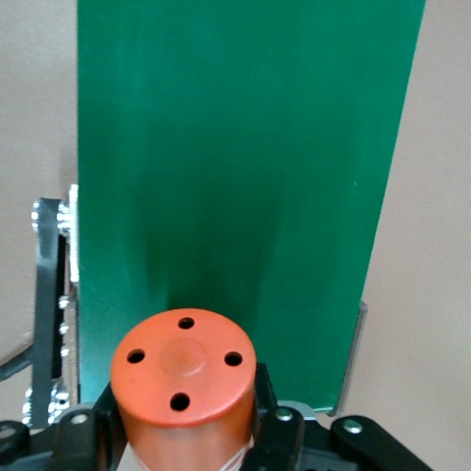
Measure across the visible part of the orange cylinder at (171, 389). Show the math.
Actual size ≈ 4.2 cm
Endpoints: (112, 389), (253, 389)
Size in the image = 253 − 112 = 141 px
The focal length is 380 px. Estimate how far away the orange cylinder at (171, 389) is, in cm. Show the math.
Distance from the camera = focal length × actual size / size in the image = 380 × 4.2 / 141 = 11.3 cm
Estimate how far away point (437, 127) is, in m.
0.26
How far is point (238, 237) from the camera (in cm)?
18.6
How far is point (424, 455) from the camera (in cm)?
35.1
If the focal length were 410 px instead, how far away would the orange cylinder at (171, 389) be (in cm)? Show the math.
Distance from the camera = focal length × actual size / size in the image = 410 × 4.2 / 141 = 12.2 cm
